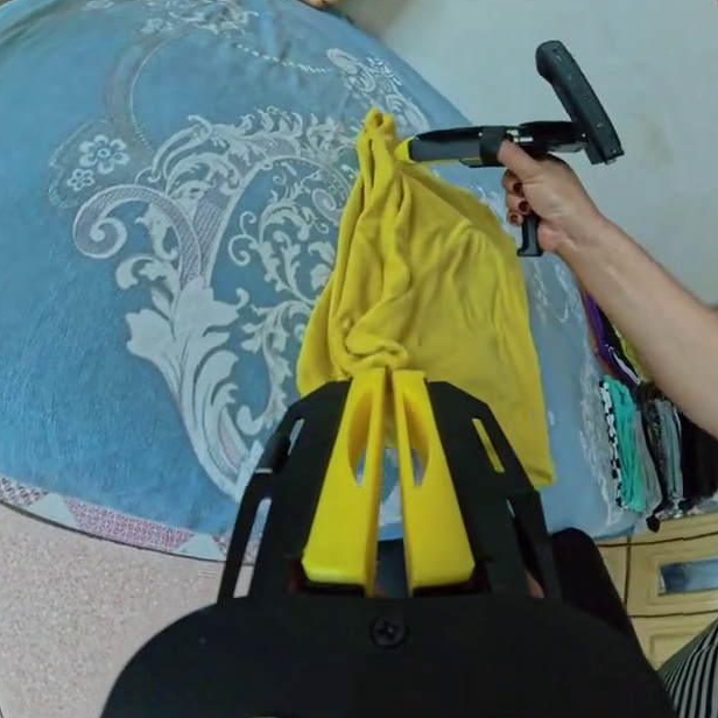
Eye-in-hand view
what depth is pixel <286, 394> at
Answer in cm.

27.1 centimeters

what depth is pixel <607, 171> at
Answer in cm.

103.4 centimeters

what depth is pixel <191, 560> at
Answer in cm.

72.6 centimeters

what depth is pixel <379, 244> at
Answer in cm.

39.0 centimeters

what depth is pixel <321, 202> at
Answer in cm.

38.9 centimeters

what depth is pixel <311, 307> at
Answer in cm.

32.6 centimeters

